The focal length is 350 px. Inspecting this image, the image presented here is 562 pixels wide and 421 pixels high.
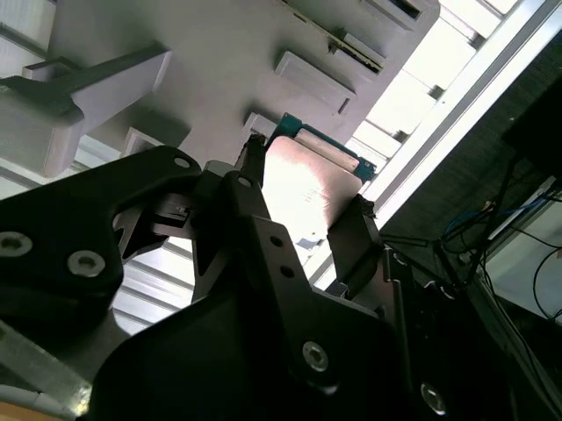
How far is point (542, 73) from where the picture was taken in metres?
1.010

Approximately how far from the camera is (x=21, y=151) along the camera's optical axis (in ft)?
0.421

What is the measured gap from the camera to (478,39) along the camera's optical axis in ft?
0.768

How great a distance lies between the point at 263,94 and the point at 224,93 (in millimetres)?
29

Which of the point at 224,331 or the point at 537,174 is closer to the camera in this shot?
the point at 224,331

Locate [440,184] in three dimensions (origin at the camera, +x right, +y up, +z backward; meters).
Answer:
(0.566, 0.085, -1.221)

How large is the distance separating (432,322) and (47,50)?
0.291 metres

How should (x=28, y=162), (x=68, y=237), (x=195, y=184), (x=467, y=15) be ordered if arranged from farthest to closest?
1. (x=467, y=15)
2. (x=28, y=162)
3. (x=195, y=184)
4. (x=68, y=237)

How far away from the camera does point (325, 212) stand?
0.497ft

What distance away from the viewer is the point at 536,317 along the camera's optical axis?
143.1 cm

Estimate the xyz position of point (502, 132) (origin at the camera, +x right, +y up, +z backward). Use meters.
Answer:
(0.717, 0.247, -1.108)

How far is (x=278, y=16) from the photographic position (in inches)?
8.85

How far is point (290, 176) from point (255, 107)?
0.133 m

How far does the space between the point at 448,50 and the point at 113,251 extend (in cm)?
25.5

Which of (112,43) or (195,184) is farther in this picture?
(112,43)

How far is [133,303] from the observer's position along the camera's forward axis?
0.383 m

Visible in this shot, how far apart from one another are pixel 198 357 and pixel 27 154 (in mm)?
115

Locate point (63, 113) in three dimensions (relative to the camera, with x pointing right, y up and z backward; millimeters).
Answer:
(-79, 35, -126)

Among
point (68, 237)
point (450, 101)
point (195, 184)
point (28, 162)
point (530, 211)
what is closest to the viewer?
point (68, 237)

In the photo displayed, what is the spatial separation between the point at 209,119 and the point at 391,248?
0.188 m

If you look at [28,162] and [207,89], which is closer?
[28,162]

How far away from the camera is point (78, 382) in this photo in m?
0.056

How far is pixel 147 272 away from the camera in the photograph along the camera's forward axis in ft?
1.175
